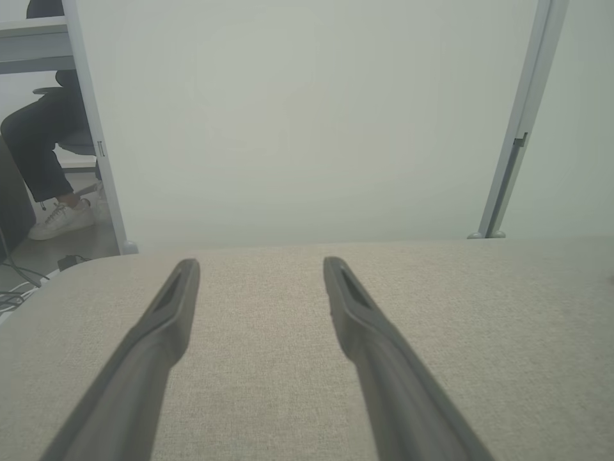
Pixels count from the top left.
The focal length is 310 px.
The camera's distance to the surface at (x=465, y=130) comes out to 80.1cm.
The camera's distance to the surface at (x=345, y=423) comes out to 23.7cm.
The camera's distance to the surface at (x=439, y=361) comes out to 29.7cm.
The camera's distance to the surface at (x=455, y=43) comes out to 72.1cm.
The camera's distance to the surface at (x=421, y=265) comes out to 46.5cm.
